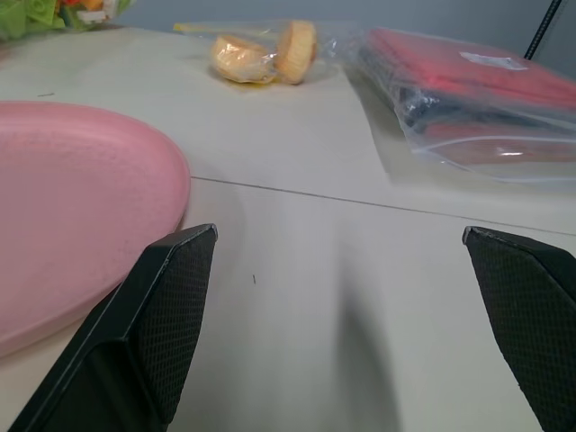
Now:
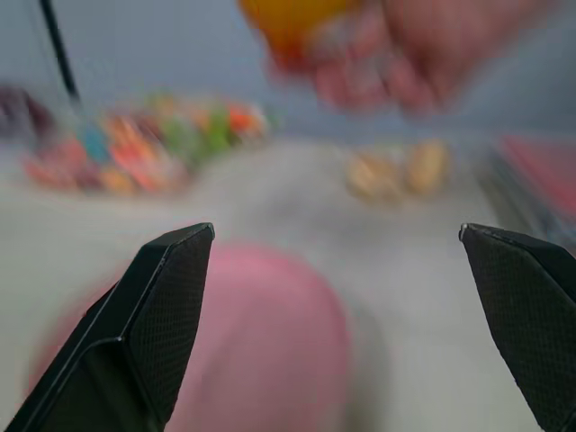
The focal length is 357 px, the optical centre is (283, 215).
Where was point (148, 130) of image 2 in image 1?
out of view
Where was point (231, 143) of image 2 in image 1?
[63, 21]
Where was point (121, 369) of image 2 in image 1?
on the gripper
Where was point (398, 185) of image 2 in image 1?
[267, 74]
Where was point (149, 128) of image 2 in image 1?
out of view
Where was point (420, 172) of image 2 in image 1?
[290, 57]
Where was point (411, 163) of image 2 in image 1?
[281, 47]
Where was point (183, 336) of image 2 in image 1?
on the gripper
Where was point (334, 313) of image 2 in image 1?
[184, 178]
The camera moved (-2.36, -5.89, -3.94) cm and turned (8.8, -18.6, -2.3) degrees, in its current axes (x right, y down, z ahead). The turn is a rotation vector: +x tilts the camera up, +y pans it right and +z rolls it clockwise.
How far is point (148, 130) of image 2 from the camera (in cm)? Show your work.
Same point in image 1: out of view, so can't triangulate
Depth by eye ≈ 49.3 cm
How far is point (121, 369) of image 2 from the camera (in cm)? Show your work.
Same point in image 1: it moves with the camera, so can't triangulate
Depth by eye ≈ 5.9 cm
